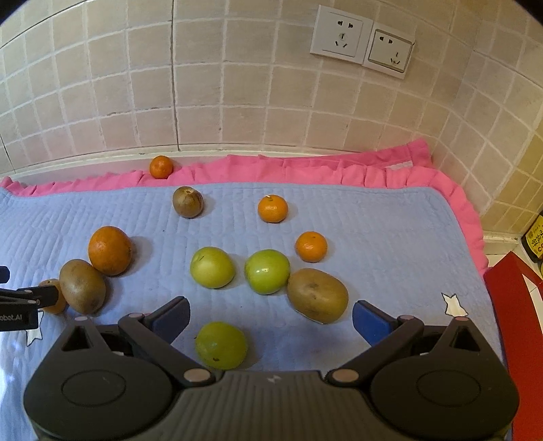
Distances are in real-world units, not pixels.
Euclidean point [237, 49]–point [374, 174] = 32 centimetres.
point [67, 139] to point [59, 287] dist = 31 centimetres.
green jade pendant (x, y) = Not in view.
